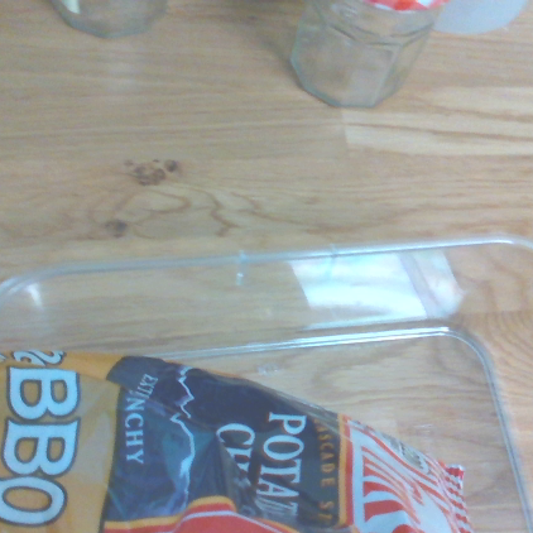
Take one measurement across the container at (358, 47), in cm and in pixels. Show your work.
Actual size ≈ 7.2 cm
Edge pixels: (293, 51), (417, 55)
Size in pixels = √((417 - 293)² + (55 - 51)²) = 124 px
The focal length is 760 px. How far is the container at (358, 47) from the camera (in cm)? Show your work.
Distance = focal length · actual size / size in pixels = 760 · 7.2 / 124 = 44.1 cm
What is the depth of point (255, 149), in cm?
44.7
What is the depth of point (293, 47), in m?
0.468
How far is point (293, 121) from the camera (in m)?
0.459
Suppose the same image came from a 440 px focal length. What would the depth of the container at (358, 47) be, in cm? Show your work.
Distance = focal length · actual size / size in pixels = 440 · 7.2 / 124 = 25.5 cm
